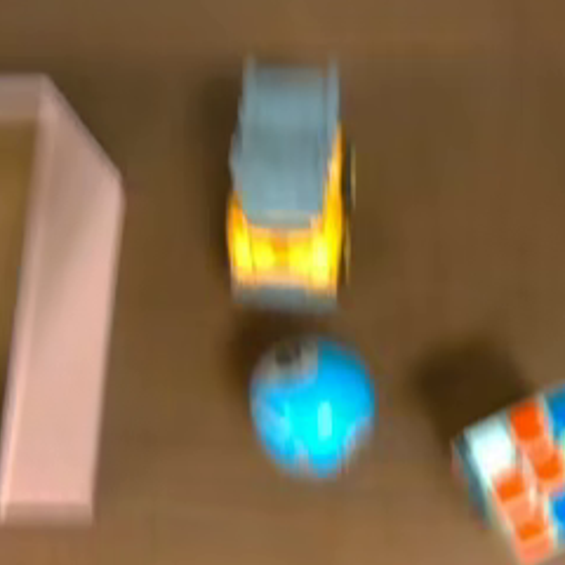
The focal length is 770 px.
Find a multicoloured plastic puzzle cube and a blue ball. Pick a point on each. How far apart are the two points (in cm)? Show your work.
Multicoloured plastic puzzle cube: pixel (540, 467), depth: about 33.4 cm
Blue ball: pixel (309, 387), depth: about 34.7 cm
Gap across the image: about 10.6 cm
Depth gap = 34.7 - 33.4 = 1.3 cm
Distance = sqrt(gap across the image^2 + depth gap^2) = sqrt(10.6^2 + 1.3^2) = 10.7 cm
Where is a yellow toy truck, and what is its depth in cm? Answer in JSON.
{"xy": [288, 158], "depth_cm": 35.8}
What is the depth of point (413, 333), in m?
0.410
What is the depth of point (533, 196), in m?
0.426
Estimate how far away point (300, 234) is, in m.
0.378
